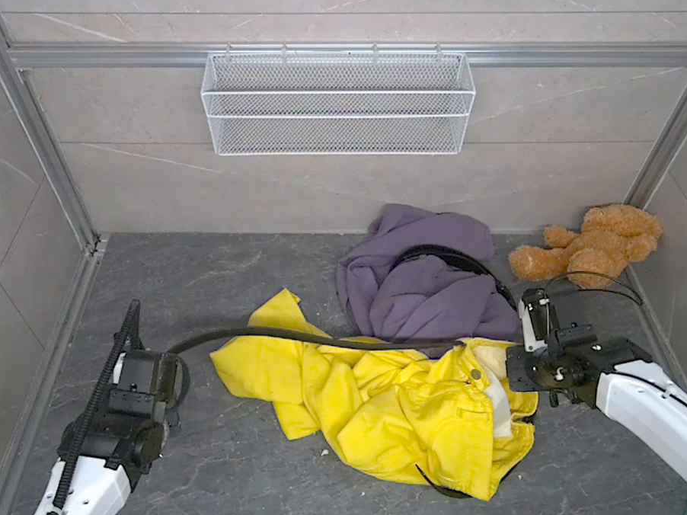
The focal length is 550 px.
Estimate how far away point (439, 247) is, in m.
1.175
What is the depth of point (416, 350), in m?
0.957
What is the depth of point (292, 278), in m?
1.157
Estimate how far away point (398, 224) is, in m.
1.186
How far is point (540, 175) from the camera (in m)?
1.149
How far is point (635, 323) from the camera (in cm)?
109.1
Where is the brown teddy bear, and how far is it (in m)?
(610, 239), 1.109 m
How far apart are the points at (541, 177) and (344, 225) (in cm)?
42.9
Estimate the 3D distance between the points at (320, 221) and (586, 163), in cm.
56.5
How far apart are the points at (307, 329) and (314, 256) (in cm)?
20.0
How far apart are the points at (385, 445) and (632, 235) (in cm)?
67.8
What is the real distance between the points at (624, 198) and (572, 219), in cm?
11.2
